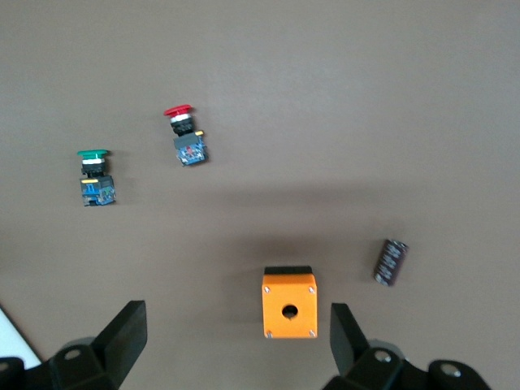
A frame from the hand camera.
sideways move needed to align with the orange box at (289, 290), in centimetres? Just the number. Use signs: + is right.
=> 5.0
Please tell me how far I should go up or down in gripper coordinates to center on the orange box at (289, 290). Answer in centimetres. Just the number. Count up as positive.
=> -9.5
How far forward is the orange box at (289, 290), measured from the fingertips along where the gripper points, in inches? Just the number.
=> 9.7
